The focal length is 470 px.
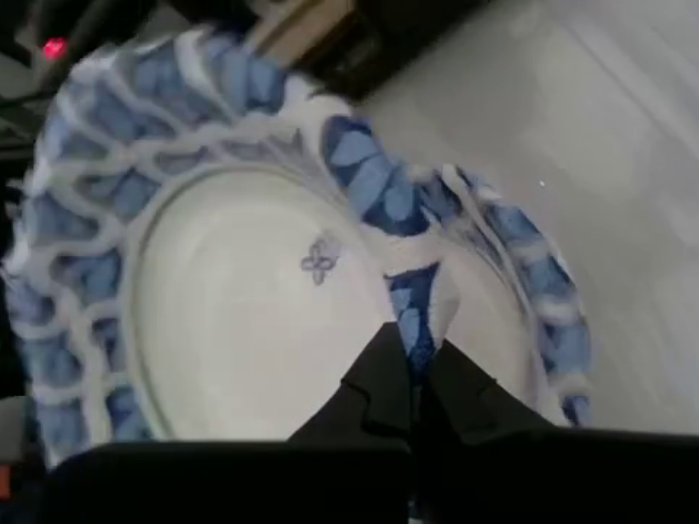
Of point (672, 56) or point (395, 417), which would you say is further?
point (672, 56)

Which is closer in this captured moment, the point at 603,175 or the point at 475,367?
the point at 475,367

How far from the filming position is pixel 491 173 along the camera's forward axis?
1.092ft

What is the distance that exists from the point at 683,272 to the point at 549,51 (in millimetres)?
191

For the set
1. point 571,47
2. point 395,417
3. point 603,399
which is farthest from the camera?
point 571,47

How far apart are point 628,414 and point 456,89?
0.850ft

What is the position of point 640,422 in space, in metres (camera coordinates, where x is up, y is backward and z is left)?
(-0.078, -0.224, -0.141)

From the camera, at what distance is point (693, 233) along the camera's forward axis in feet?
0.791

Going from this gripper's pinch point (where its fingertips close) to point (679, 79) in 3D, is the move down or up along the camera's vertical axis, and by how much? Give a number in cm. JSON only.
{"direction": "up", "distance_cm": 12.8}

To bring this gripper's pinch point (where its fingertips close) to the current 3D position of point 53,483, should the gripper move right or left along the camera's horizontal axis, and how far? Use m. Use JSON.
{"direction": "left", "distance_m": 0.033}

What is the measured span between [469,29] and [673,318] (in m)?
0.274

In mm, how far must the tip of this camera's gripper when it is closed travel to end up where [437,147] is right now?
292

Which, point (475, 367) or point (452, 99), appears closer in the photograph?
point (475, 367)

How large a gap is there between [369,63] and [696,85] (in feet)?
0.692

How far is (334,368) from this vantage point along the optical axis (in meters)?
0.141

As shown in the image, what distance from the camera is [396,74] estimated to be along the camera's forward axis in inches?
15.05

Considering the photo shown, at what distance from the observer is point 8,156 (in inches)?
14.64

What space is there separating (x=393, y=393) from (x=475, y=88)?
0.349 m

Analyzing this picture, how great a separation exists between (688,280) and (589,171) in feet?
0.289

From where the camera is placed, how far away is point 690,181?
0.252 metres

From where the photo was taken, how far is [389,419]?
0.063 meters

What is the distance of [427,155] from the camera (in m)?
0.377

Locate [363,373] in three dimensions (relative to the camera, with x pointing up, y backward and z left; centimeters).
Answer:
(-1.8, -7.7, -0.2)

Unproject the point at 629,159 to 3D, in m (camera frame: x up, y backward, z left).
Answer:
(0.061, -0.277, -0.167)

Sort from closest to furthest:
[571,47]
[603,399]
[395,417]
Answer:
[395,417] < [603,399] < [571,47]

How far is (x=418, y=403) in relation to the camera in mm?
81

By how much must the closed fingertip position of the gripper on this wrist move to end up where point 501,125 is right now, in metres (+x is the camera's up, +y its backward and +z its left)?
(0.119, -0.235, -0.100)
